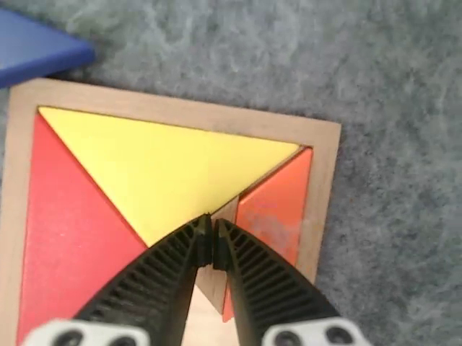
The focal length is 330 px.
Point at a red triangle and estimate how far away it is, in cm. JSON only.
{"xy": [66, 238], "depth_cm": 12.5}
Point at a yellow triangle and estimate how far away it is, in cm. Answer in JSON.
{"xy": [174, 169], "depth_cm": 12.5}
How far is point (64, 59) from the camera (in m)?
0.114
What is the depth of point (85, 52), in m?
0.116
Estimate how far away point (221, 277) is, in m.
0.132
